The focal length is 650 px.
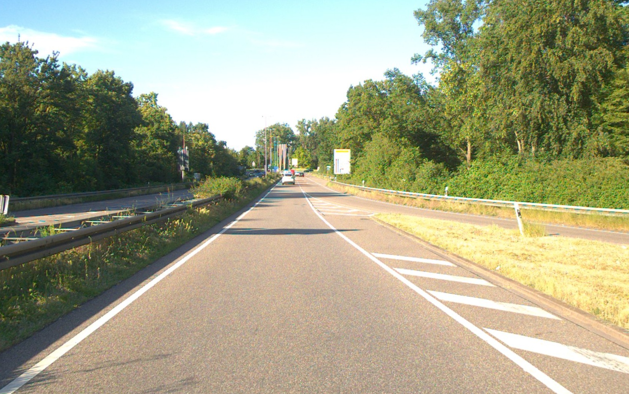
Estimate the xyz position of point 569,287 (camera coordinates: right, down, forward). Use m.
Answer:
(3.58, 1.20, 9.19)

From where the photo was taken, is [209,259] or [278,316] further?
[209,259]

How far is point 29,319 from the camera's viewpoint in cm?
712

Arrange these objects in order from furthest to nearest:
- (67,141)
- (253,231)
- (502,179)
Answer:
(67,141)
(502,179)
(253,231)

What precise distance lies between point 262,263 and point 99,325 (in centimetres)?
550

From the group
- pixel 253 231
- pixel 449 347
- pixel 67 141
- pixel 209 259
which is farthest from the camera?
pixel 67 141

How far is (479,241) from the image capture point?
55.7 feet

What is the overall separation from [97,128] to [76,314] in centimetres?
7170

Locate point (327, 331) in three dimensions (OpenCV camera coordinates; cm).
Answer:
(14, 135, 685)

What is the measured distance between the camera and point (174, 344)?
6278mm

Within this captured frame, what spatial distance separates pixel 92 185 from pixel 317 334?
198 feet

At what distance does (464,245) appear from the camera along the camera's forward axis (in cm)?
1486

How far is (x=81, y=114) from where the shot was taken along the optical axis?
64122mm

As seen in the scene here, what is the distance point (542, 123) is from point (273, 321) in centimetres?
3430

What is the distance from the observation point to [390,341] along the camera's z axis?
6370 mm

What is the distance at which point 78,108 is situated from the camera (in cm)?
7269

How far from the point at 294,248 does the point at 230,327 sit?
804 centimetres

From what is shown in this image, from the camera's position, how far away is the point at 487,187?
124 ft

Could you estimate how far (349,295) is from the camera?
8.94 m

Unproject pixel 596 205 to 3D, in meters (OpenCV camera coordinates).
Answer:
(12.66, 0.37, 29.27)

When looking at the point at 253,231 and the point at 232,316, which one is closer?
the point at 232,316

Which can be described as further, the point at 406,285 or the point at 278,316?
the point at 406,285

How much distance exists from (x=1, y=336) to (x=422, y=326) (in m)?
4.32
